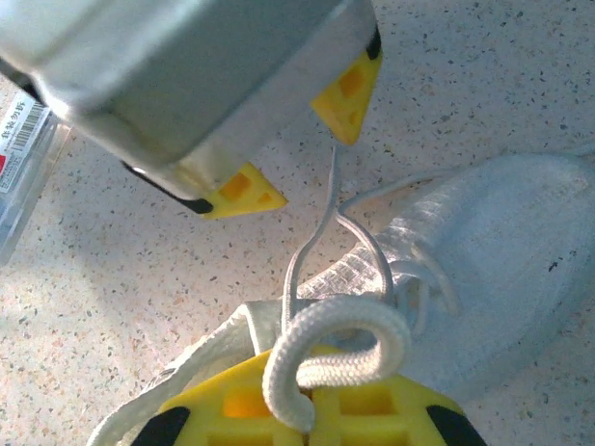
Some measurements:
[INFO] the point at [507, 181]/the point at [31, 266] closer to camera: The point at [507, 181].
[INFO] the point at [69, 165] observed depth: 0.266 metres.
[INFO] the point at [31, 266] to the point at [340, 231] dist: 0.205 metres.
